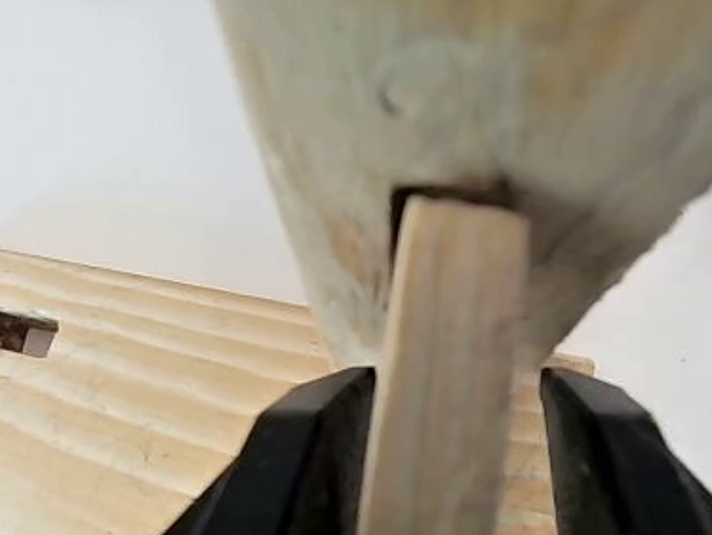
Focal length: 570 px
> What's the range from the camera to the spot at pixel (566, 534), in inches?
About 2.9 inches
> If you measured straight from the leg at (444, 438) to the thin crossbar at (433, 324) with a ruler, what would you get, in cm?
About 1.3 centimetres
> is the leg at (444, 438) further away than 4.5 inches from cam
No
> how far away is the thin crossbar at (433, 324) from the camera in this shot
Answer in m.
About 0.065 metres
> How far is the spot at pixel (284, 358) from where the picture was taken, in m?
About 0.147 metres
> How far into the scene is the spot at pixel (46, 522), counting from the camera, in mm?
About 148 millimetres
